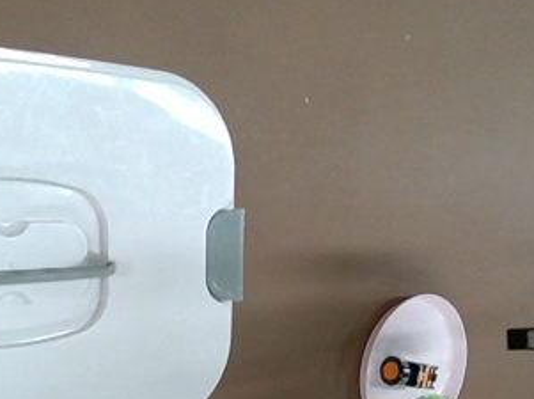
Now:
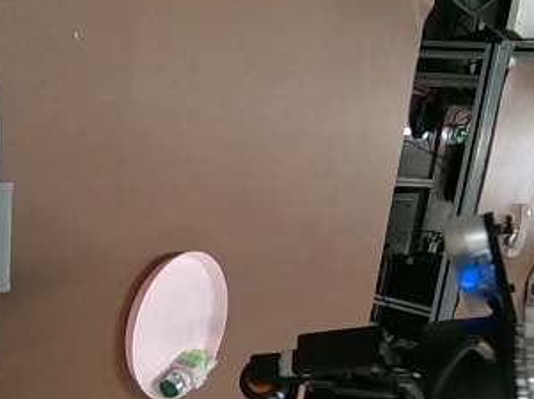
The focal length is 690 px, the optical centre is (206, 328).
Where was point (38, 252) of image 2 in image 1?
[275, 291]
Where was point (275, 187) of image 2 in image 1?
[517, 232]
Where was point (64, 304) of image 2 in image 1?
[300, 339]
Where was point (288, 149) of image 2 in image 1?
[529, 194]
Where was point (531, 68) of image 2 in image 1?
out of view
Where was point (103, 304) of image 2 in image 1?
[337, 342]
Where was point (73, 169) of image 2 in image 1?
[306, 216]
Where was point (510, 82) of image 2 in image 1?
out of view
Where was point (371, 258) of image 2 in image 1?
out of view
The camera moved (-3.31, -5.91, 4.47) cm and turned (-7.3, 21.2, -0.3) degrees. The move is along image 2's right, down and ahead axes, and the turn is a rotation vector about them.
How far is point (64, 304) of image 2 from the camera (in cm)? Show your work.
Same point in image 1: (300, 339)
Lens distortion: small
Without the rotation = (300, 339) rotated by (7.3, -21.2, 0.3) degrees = (41, 249)
Parallax in y = 249 − 304 = -55 px
Pixels from centre = 249 − 328 = -79 px
Depth = (focal length × move down − pixels from centre × move ahead) ÷ parallax = (690 × (-5.91) − (-79) × 4.47) ÷ (-55) = (-4077.9 − (-353.13)) ÷ (-55) = -3724.77 ÷ (-55) = 67.7 cm
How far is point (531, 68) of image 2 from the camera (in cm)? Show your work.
Same point in image 1: out of view, so can't triangulate
Estimated depth ≈ 190.7 cm
